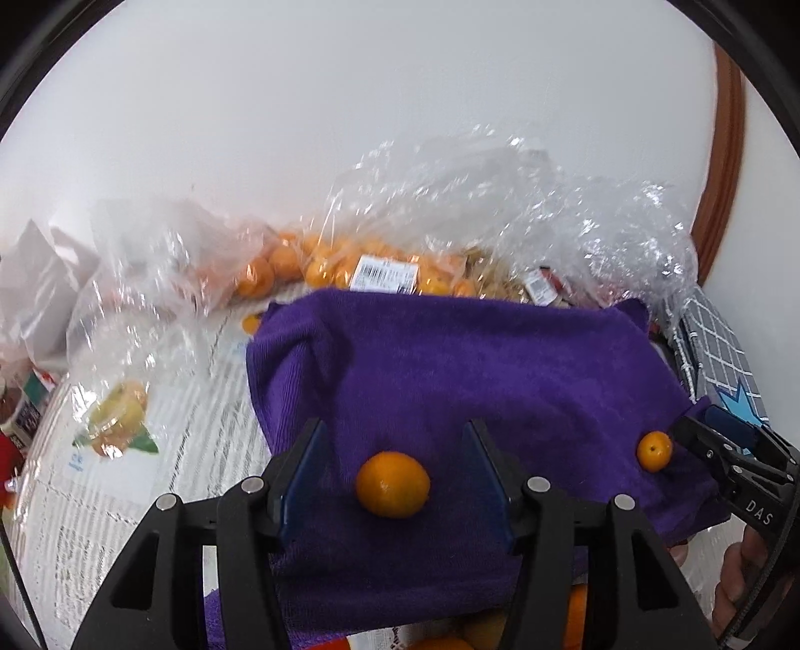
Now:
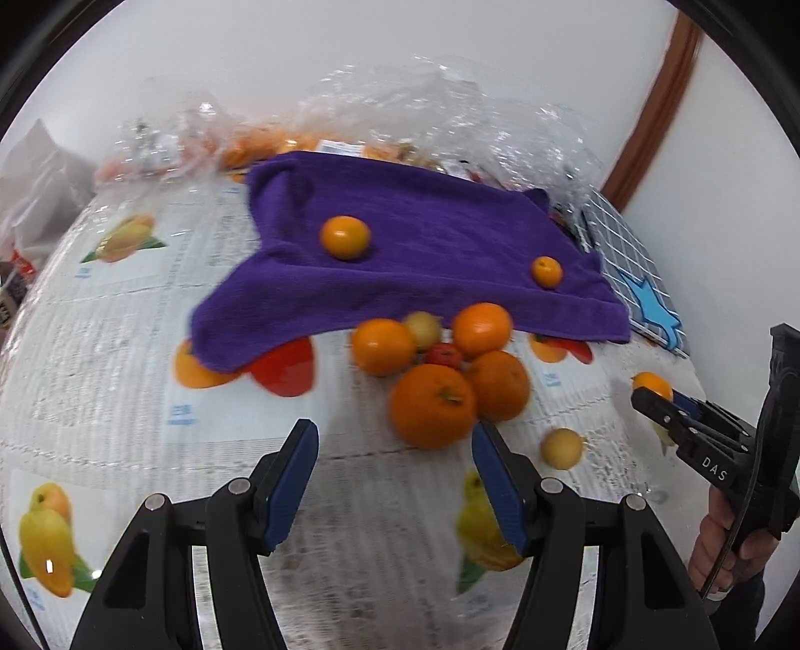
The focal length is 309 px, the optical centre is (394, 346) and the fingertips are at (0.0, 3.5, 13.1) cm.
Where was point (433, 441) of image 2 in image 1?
out of view
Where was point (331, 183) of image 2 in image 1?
[373, 338]
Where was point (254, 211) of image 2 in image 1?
[261, 413]
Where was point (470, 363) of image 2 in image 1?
out of view
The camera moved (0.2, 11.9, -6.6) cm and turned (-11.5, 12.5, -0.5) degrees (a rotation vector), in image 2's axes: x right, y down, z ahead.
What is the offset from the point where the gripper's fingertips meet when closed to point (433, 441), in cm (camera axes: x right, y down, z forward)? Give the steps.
Match in image 1: out of view, so can't triangulate
Depth ~ 13.7 cm
Right of the camera ~ 1.8 cm
Down from the camera ~ 4.4 cm
From the fingertips = (right, down, depth) - fingertips = (1.8, 4.4, 13.7) - (0.0, 3.5, 13.1) = (1.8, 0.9, 0.6) cm
Between the fingers? maybe
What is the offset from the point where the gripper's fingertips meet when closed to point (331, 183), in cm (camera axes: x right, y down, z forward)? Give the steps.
Match in image 1: (373, 338)
Lens distortion: too large to triangulate
Depth ~ 28.6 cm
Right of the camera ~ -6.7 cm
Down from the camera ~ -17.2 cm
From the fingertips = (right, down, depth) - fingertips = (-6.7, -17.2, 28.6) - (0.0, 3.5, 13.1) = (-6.7, -20.7, 15.5) cm
Between the fingers? no
